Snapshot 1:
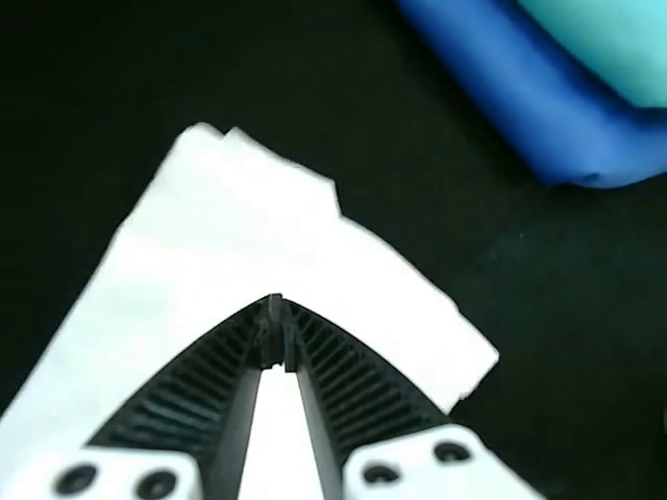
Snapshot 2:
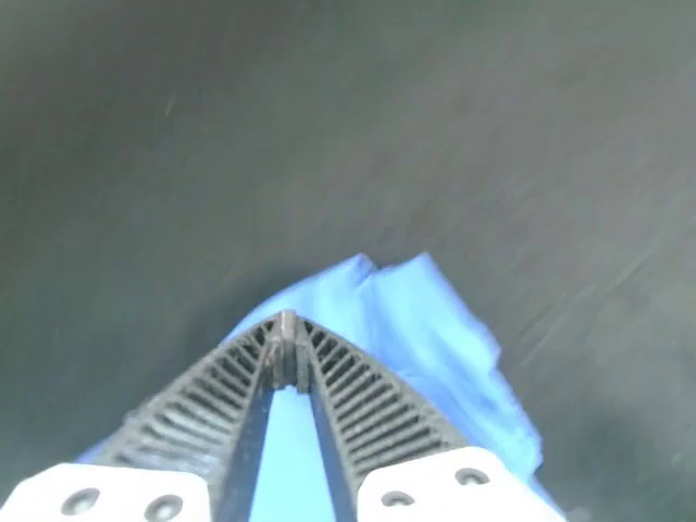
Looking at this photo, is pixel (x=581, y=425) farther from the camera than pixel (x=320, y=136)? no
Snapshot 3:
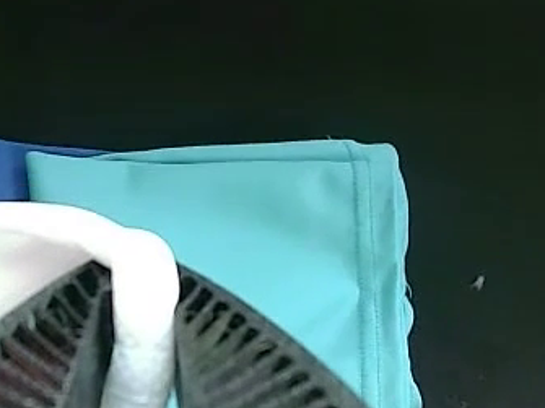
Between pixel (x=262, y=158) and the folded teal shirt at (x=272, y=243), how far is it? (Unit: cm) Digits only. 4.3
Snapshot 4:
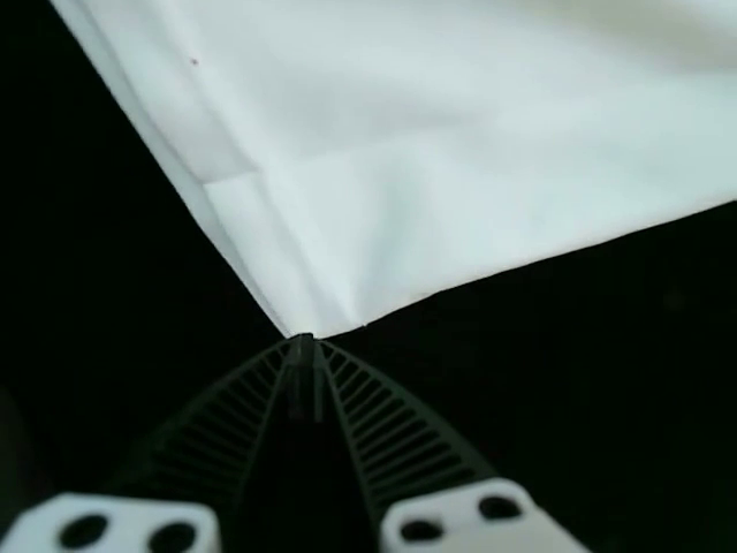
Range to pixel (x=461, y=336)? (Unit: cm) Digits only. 16.8
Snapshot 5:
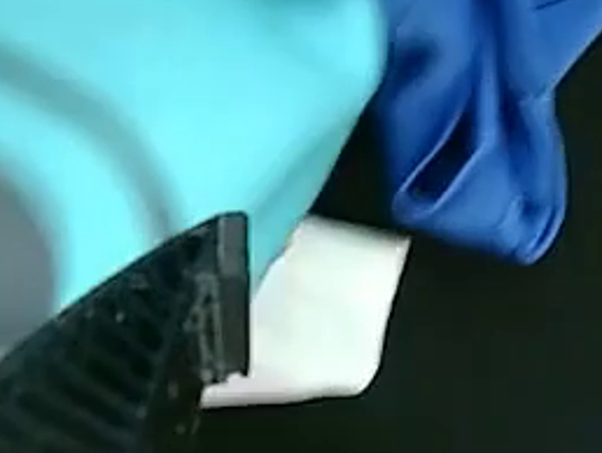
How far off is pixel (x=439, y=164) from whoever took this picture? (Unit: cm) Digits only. 24.1
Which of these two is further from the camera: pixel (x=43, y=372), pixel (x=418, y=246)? pixel (x=418, y=246)
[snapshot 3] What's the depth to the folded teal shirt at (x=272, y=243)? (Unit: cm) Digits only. 35.0
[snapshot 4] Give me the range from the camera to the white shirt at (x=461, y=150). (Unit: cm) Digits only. 15.1
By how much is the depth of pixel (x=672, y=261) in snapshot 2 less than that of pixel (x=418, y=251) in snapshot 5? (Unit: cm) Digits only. 4.5
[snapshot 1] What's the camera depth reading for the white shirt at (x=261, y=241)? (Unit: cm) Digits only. 19.8
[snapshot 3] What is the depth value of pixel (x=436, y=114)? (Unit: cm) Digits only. 44.5
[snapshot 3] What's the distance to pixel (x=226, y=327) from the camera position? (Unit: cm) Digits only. 11.4
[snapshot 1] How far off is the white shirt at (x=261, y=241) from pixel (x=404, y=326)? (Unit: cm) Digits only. 6.9
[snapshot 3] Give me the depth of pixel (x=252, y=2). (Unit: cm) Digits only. 41.9
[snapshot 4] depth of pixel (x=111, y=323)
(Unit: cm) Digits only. 16.6
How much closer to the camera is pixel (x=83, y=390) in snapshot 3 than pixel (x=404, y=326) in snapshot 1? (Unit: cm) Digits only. 8.6
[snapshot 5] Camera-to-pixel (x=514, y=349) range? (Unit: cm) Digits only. 26.5
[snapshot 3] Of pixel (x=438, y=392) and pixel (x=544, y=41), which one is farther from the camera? pixel (x=544, y=41)
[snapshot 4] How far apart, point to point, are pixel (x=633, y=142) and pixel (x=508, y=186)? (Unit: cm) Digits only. 3.8
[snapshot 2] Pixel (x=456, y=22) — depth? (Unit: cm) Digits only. 25.3
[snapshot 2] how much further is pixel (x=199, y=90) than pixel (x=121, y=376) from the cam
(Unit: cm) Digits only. 3.7
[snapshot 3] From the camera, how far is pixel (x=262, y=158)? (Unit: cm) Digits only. 36.5
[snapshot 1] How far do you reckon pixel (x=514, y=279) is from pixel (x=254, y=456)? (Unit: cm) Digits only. 12.5
